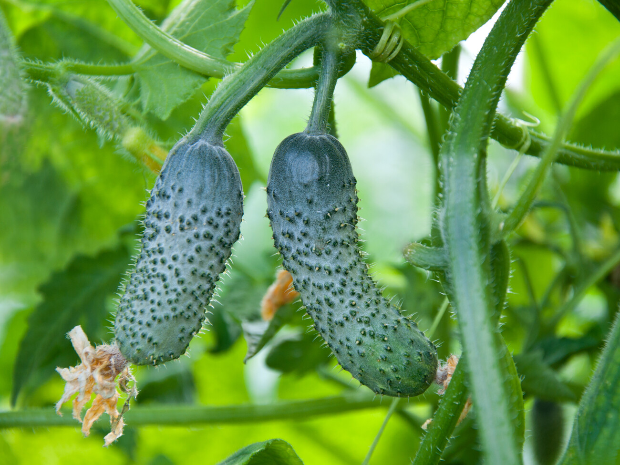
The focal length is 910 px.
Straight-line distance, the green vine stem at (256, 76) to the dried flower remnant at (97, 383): 11 centimetres.
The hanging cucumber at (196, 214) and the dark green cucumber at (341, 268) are 5 centimetres apart.
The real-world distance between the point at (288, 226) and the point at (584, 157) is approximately 14 centimetres.
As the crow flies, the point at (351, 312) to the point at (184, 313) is 5 centimetres.
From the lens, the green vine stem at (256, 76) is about 28 centimetres away.
